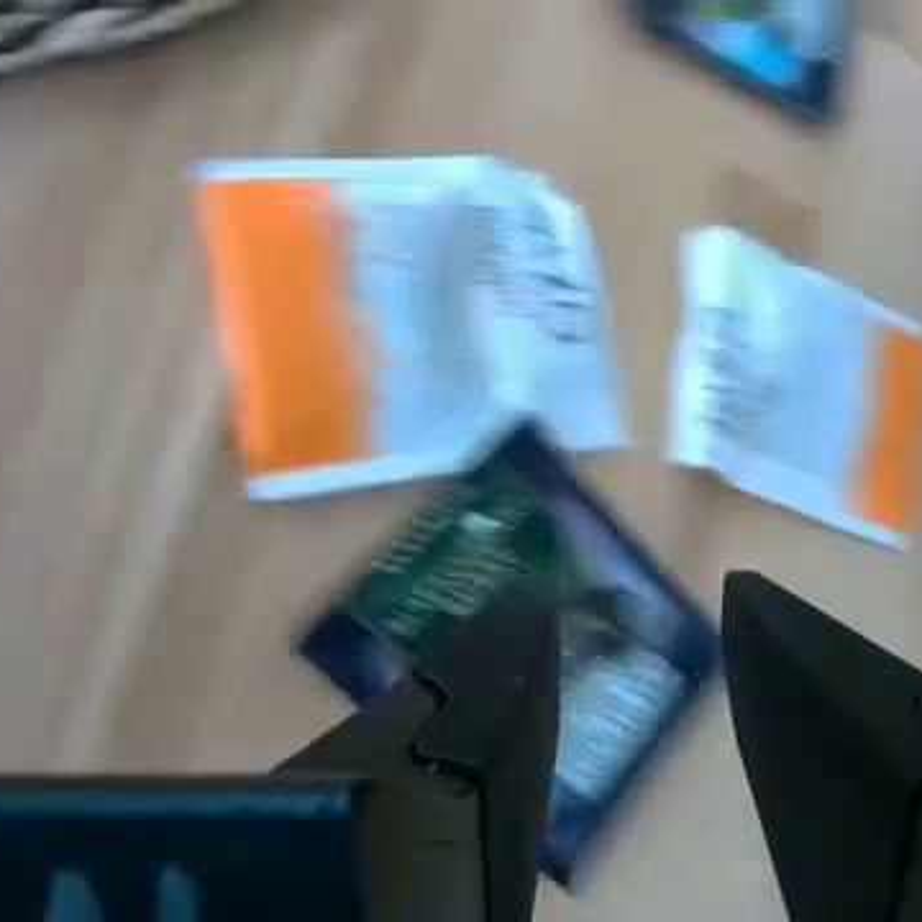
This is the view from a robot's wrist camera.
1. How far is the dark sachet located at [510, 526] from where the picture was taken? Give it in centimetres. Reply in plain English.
I'd say 17.3cm.
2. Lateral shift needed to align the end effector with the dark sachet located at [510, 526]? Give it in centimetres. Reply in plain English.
Best guess: 2.5cm left.
